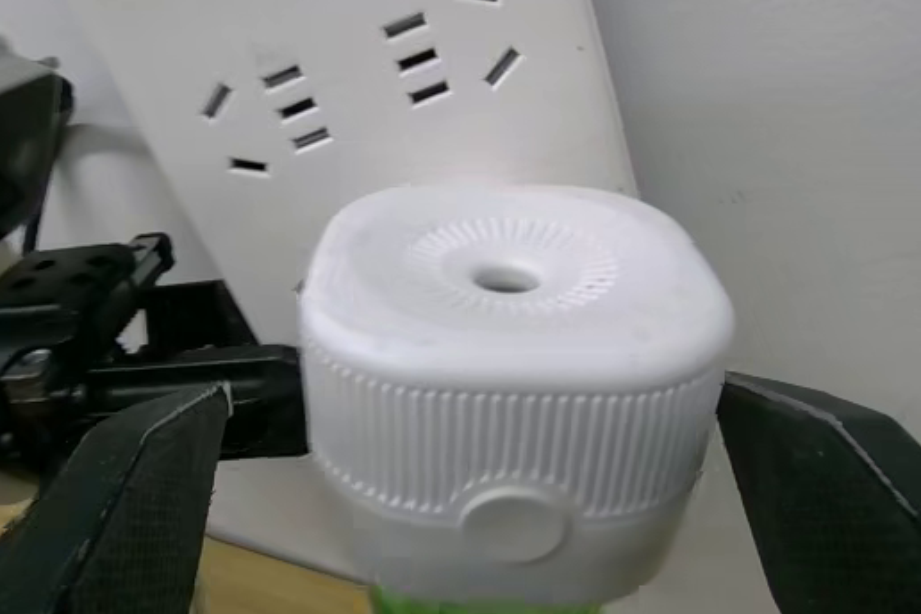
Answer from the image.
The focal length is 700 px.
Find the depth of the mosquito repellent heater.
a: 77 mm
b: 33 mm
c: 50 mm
a

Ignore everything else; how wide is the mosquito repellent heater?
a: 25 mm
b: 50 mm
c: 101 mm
b

